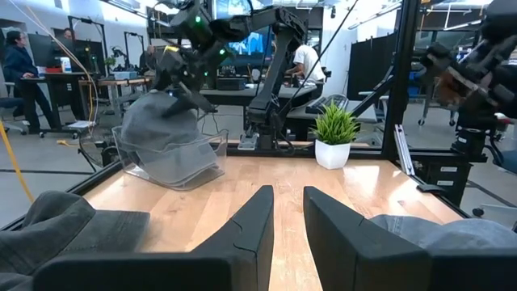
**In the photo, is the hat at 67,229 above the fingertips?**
No.

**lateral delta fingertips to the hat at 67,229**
Estimate: 26.6 cm left.

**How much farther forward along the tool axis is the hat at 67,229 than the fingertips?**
Around 18.7 cm forward.

